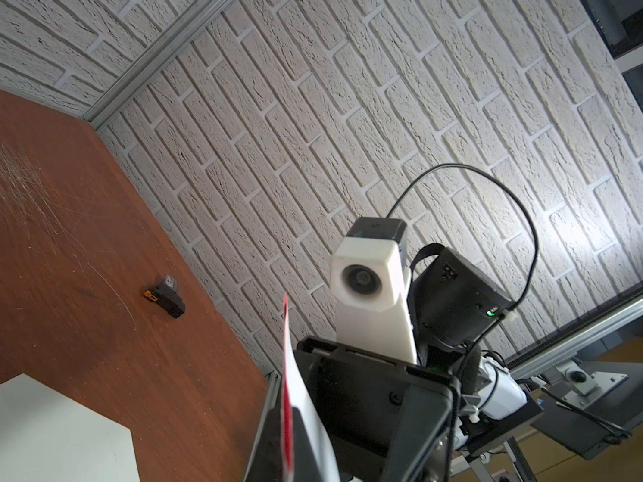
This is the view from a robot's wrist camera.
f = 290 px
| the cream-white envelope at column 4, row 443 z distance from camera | 20.3 centimetres |
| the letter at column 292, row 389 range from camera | 9.0 centimetres |
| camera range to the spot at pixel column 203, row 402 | 44.2 centimetres |
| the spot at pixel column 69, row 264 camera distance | 35.7 centimetres |
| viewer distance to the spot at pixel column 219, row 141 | 67.1 centimetres |
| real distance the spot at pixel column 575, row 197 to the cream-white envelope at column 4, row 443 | 95.6 centimetres |
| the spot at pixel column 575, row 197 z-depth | 68.7 centimetres |
